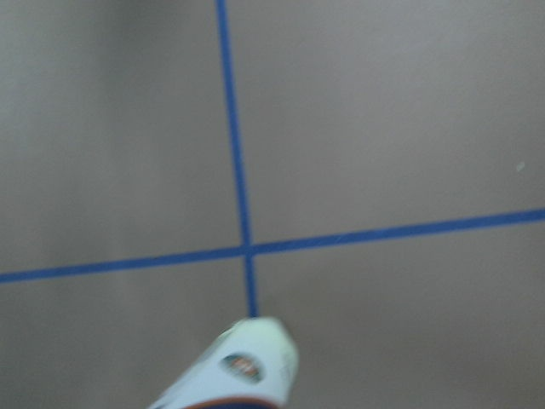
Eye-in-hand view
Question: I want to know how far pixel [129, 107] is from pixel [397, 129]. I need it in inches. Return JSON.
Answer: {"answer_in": 10.7}

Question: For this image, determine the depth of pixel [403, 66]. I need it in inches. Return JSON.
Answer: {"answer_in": 14.1}

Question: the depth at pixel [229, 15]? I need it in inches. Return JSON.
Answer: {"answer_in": 15.3}

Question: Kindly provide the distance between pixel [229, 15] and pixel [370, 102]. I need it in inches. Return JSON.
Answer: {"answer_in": 6.5}

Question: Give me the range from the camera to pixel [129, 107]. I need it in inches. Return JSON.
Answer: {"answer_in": 16.2}

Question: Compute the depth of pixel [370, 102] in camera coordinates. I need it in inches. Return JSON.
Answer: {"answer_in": 14.3}

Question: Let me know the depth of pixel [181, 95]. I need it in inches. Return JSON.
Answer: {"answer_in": 15.7}

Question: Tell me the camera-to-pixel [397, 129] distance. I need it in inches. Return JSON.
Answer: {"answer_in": 14.1}

